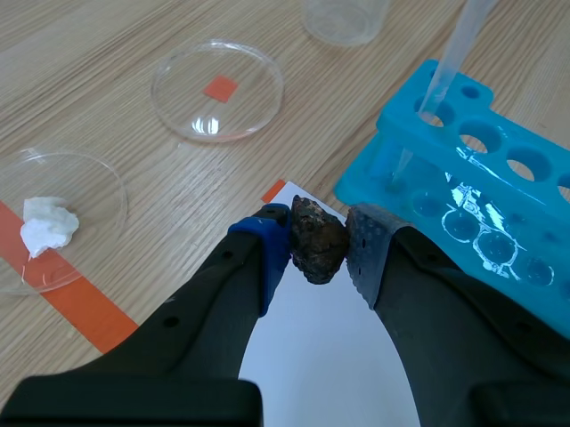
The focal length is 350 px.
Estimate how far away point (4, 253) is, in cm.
18.9
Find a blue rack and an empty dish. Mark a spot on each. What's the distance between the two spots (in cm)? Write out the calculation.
Blue rack: pixel (499, 177), depth ≈ 13.6 cm
Empty dish: pixel (254, 111), depth ≈ 24.1 cm
Difference across the image ≈ 12.1 cm
Depth difference = 24.1 - 13.6 = 10.5 cm
Straight-line distance = sqrt(difference across the image^2 + depth difference^2) = sqrt(12.1^2 + 10.5^2) = 16.0 cm
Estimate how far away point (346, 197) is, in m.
0.207
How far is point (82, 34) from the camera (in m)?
0.271
